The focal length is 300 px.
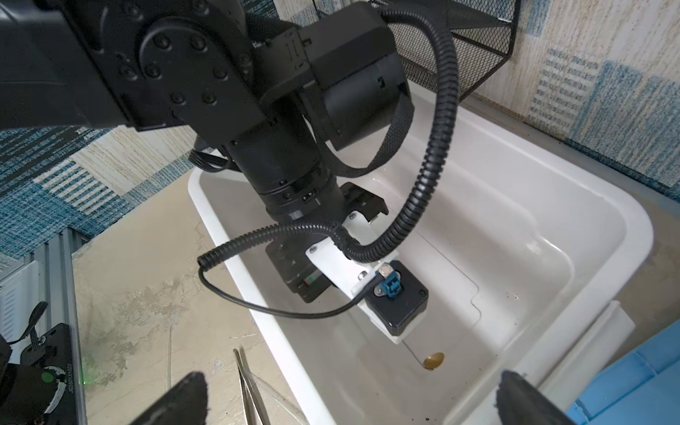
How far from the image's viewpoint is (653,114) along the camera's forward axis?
33.1 cm

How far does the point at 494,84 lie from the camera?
1.594 feet

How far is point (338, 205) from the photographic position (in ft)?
0.782

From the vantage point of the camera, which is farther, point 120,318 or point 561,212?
point 120,318

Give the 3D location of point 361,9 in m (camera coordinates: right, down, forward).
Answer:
(0.013, -0.110, 0.178)

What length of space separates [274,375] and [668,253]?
1.514ft

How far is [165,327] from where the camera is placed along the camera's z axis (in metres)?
0.437

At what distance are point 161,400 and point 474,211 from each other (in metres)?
0.301

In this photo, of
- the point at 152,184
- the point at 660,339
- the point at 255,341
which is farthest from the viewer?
the point at 152,184

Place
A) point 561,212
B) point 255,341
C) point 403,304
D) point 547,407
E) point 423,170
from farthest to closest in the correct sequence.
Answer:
1. point 255,341
2. point 561,212
3. point 403,304
4. point 423,170
5. point 547,407

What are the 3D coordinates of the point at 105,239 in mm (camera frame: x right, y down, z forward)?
(-438, 48, 577)

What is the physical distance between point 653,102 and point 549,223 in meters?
0.237

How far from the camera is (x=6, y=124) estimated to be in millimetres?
151

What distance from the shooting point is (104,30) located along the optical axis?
0.434 ft

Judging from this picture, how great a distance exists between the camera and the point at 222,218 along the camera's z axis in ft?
0.944

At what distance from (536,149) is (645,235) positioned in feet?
0.276

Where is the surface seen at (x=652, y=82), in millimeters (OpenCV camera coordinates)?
(345, -134, 318)

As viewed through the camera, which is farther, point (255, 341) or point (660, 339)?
point (255, 341)

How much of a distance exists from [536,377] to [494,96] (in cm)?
46.5

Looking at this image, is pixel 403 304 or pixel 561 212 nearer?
pixel 403 304

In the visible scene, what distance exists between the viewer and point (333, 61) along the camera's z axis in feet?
0.573

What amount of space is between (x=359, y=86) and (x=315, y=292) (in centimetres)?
14.8

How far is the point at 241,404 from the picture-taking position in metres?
0.352
